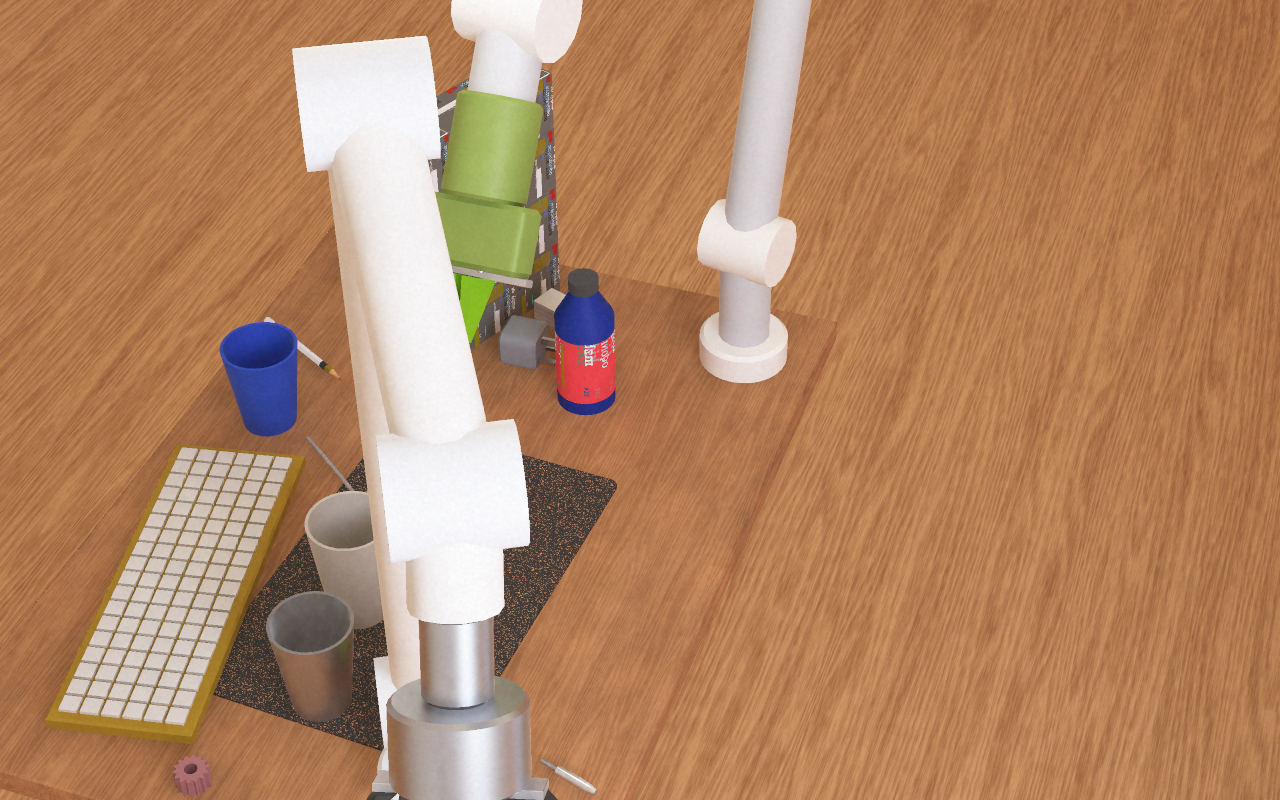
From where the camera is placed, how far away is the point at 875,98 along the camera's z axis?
3.888 metres

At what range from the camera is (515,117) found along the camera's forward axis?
1564 mm

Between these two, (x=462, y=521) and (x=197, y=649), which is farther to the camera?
(x=197, y=649)

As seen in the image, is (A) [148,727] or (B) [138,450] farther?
(B) [138,450]

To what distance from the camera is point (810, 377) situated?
2135 mm

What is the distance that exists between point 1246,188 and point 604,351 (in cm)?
197.8

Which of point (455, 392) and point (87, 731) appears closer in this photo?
point (455, 392)

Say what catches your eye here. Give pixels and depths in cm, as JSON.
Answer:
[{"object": "keyboard", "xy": [178, 596], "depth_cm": 187.9}, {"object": "cup", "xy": [346, 553], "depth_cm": 178.9}]

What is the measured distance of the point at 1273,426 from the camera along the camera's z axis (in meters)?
3.176

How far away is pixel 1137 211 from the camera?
360.7 cm

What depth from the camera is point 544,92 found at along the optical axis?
6.808ft

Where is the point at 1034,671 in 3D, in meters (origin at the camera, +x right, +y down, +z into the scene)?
(0.531, 0.366, 2.799)

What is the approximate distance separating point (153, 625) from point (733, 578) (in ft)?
4.014

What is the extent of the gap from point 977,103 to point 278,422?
2.143 metres

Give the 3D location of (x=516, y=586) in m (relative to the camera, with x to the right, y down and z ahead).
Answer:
(-0.113, 0.171, 1.906)

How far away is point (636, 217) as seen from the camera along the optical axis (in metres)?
3.602

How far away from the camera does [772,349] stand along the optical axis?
2114 mm

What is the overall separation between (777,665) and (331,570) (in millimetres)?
1118
